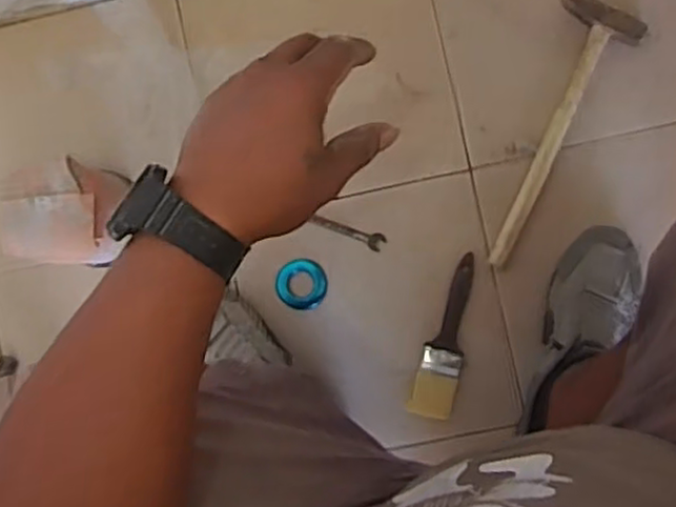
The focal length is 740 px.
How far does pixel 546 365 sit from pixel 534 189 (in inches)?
8.31

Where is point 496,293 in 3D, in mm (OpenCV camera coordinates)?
(185, 47, 859)

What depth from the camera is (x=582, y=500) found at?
362 mm

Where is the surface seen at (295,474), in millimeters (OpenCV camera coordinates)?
(-26, 139, 467)

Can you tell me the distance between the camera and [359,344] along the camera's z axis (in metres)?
0.886

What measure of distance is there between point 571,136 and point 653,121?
94 millimetres

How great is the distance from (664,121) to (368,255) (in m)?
0.375

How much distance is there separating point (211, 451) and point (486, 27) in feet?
2.179

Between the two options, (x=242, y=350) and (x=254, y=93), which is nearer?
(x=254, y=93)

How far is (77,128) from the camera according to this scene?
0.914 m

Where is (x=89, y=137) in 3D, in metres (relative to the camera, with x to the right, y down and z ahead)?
(-0.302, -0.141, 0.910)

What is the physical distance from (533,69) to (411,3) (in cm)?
16.9

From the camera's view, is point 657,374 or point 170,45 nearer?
point 657,374

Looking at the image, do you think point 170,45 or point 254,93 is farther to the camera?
point 170,45

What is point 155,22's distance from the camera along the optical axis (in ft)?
2.845

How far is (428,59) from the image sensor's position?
909 mm

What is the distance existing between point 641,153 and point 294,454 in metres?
0.596

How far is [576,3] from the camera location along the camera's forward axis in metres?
0.850

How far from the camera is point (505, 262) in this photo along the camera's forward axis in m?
0.857

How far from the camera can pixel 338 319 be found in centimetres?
88.9

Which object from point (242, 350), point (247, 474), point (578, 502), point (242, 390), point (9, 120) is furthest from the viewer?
point (9, 120)

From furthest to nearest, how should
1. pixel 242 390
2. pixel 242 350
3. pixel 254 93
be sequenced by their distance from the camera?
pixel 242 350
pixel 242 390
pixel 254 93

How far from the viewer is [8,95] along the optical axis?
0.923 meters
